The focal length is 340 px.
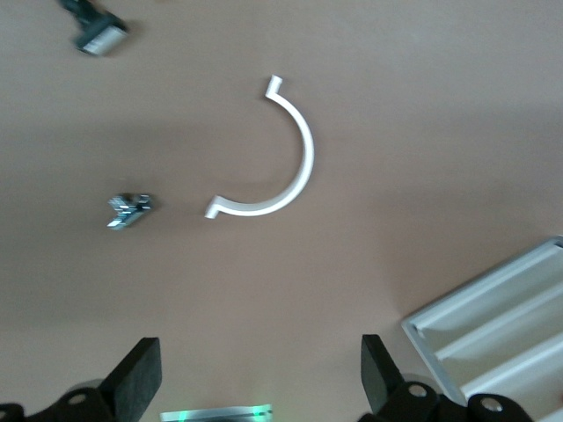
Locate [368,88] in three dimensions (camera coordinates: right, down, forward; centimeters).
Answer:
(10.3, -15.5, 41.5)

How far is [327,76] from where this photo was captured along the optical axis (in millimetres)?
405

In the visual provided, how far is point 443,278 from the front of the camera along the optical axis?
1.767 ft

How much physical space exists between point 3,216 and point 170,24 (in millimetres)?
322

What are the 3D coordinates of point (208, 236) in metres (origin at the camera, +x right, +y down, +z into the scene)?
(-0.104, 0.030, 0.471)

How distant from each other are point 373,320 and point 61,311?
0.478m

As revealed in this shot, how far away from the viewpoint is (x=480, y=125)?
1.465 feet

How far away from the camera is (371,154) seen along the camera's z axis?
0.448 meters

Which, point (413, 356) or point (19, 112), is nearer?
point (19, 112)

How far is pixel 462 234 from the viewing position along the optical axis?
0.510 m

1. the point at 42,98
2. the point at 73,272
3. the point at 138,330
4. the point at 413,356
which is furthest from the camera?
the point at 413,356

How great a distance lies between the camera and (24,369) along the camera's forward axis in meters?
0.529

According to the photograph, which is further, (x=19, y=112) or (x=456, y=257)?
(x=456, y=257)

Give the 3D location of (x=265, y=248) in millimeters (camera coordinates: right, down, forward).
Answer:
(-27, 48, 487)

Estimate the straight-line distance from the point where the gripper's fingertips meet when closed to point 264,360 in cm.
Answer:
44.4

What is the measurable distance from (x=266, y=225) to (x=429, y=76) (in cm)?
28.2

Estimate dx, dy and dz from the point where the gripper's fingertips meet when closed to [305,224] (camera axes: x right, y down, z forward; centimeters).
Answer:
(4.0, -4.9, 31.4)

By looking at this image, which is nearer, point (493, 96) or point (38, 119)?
point (38, 119)

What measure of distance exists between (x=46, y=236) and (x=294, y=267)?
339mm

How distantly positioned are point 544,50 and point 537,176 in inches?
6.58

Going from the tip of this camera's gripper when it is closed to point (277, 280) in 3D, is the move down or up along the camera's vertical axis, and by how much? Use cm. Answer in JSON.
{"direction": "down", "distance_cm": 3.6}

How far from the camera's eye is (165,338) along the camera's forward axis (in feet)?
1.744

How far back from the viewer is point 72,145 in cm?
40.7

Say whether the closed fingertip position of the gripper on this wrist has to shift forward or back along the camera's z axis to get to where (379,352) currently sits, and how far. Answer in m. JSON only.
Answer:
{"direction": "back", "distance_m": 0.033}

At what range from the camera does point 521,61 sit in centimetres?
42.0

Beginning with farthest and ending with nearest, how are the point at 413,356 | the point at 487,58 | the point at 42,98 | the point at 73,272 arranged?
the point at 413,356 > the point at 73,272 > the point at 487,58 > the point at 42,98

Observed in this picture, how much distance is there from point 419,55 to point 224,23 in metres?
0.231
